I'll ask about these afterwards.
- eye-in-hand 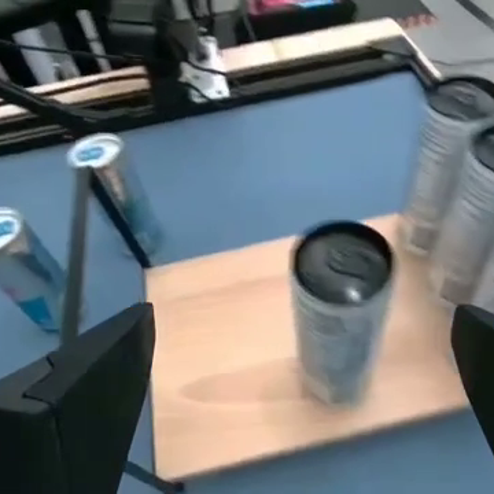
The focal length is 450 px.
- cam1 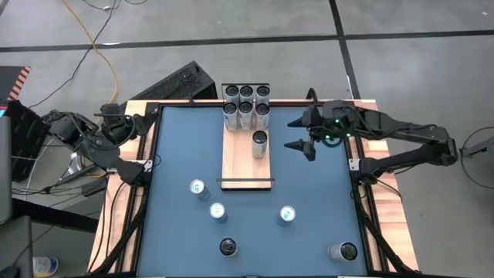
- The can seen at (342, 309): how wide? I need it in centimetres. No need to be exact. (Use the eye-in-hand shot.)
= 5
